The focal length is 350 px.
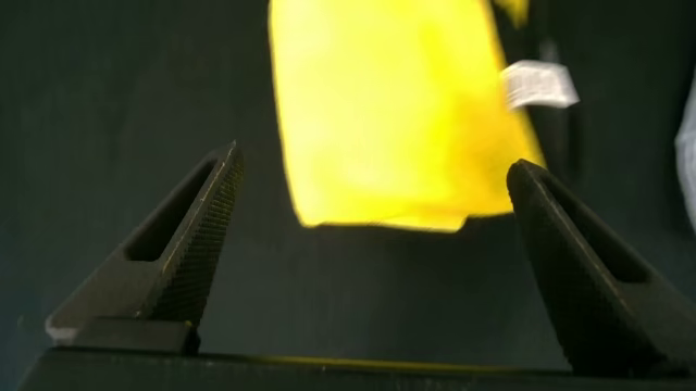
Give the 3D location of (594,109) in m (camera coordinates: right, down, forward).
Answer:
(0.165, -0.055, 0.226)

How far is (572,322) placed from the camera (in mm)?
84

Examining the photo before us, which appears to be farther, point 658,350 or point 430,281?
point 430,281

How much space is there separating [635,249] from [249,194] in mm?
283

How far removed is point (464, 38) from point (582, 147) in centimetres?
10.8

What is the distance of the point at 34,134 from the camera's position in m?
0.257

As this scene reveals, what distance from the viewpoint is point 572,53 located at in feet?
0.716

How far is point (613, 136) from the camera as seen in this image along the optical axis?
230 mm

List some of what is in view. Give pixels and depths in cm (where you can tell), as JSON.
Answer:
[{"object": "white label", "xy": [539, 84], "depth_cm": 22.1}, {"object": "yellow towel", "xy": [387, 109]}]

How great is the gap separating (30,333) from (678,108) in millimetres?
527

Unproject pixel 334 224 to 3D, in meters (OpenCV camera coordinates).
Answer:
(-0.005, 0.022, 0.260)

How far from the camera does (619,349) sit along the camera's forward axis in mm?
69

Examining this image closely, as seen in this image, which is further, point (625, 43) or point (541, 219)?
point (625, 43)

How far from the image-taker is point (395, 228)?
260 mm

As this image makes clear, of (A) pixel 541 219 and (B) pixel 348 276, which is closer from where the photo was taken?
(A) pixel 541 219

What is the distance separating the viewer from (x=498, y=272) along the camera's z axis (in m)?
0.264

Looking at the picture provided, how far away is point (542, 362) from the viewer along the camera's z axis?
0.281 metres

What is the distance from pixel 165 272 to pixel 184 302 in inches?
0.46
